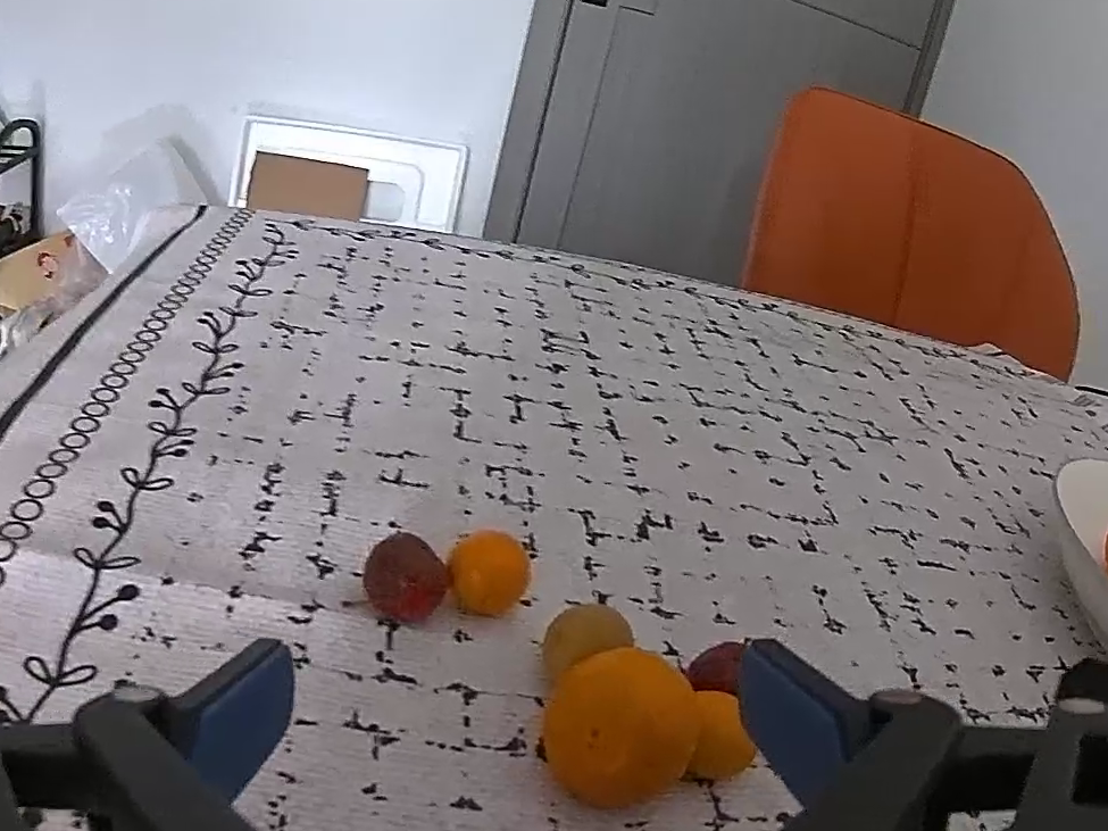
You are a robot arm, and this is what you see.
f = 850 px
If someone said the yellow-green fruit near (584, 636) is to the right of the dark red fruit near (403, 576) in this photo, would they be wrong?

no

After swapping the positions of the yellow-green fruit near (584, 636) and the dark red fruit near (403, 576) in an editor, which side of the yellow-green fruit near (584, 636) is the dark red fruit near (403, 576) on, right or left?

right

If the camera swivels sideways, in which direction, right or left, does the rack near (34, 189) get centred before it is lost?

left

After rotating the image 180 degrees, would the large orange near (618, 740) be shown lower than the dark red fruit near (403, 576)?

no

